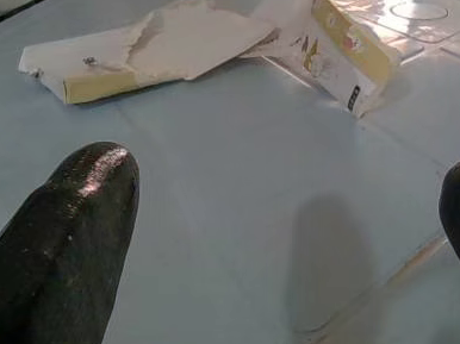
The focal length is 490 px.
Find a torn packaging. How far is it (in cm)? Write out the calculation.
Pixel: (194, 44)
Edge pixels: (42, 84), (256, 17)
Size in the image = √((256 - 42)² + (84 - 17)²) = 224 px
True size ≈ 15.9 cm
Depth = focal length · true size / size in the image = 490 · 15.9 / 224 = 34.8 cm
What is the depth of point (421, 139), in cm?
24.8
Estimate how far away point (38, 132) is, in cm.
27.0
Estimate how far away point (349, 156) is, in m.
0.238
